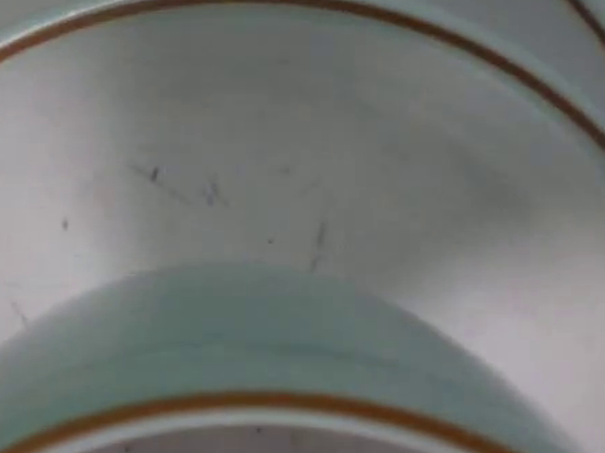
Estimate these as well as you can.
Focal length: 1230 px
the spot at (361, 236) ↔ the spot at (305, 203) distance (cm): 1.0
the spot at (604, 137) ↔ the spot at (560, 306) distance (cm): 2.5
camera-to-spot at (120, 218) distance (cm): 17.5
the spot at (305, 203) camera distance (cm): 18.0
camera depth of the spot at (307, 167) (cm): 17.9
the spot at (399, 280) / the spot at (307, 167) distance (cm): 2.2
